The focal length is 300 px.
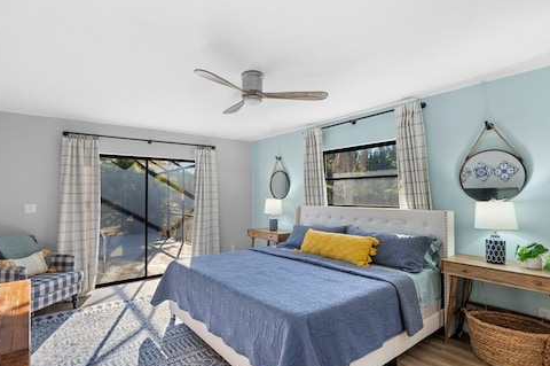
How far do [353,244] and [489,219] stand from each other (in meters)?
1.19

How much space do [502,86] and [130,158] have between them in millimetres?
4818

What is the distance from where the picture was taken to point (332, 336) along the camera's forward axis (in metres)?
1.83

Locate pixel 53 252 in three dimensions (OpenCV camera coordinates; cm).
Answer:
(-304, 96, 389)

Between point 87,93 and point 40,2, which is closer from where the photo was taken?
point 40,2

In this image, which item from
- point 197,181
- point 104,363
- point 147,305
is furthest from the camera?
point 197,181

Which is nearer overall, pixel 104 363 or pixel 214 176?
pixel 104 363

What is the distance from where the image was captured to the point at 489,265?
2665mm

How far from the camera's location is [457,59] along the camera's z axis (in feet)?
8.69

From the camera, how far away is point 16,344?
1.21 m

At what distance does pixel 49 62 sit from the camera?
8.07 ft

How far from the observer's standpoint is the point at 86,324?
9.79ft

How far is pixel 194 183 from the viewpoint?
5.40 metres

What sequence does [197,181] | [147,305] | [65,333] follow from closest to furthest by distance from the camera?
[65,333], [147,305], [197,181]

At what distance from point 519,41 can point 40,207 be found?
17.6ft

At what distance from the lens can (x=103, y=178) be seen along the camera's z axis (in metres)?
4.52

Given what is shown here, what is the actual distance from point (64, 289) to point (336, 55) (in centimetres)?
369

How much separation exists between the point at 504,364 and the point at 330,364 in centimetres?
167

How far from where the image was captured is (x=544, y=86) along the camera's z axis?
9.23ft

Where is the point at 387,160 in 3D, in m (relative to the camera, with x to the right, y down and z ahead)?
(1.42, -0.27, 3.97)

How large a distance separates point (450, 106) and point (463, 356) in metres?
2.43

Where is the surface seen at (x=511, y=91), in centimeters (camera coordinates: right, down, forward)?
(216, -83, 298)

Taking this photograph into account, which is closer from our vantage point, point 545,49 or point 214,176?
point 545,49
